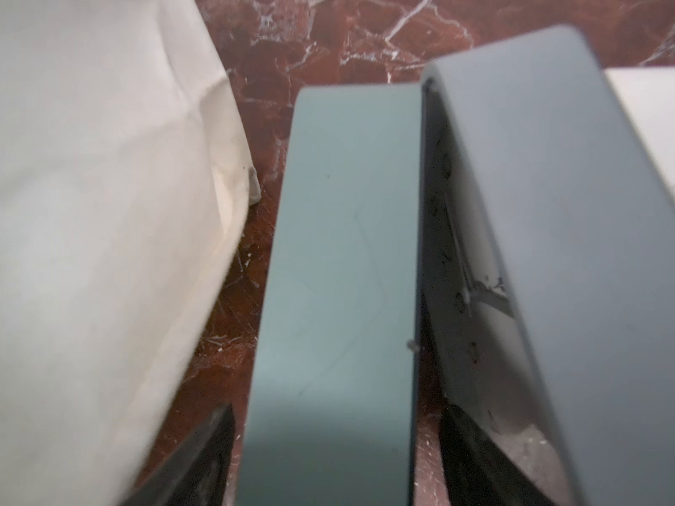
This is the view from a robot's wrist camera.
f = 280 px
- What distance separates the spot at pixel (550, 222) from the camera? Roughly is fine.
- Looks like 7 cm.
- Looking at this photo, what's the depth of the grey-green block at (342, 218)? Roughly is fine.
- Its depth is about 8 cm.
- Could you figure out which of the spot at pixel (289, 77) and the spot at pixel (633, 173) is farther away?
- The spot at pixel (289, 77).
- In this image, is the spot at pixel (311, 432) over 4.8 cm away from the camera?
- Yes
- Find the depth of the spot at pixel (486, 126). Roughly is fine.
- Somewhere near 8 cm.
